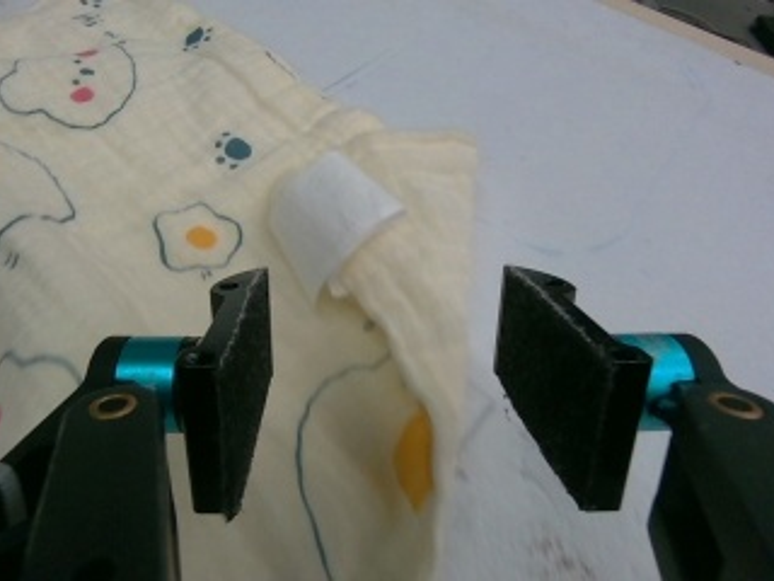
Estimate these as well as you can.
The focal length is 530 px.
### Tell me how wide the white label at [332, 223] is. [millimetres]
About 37 mm

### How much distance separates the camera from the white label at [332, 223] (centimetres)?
About 16.6 cm

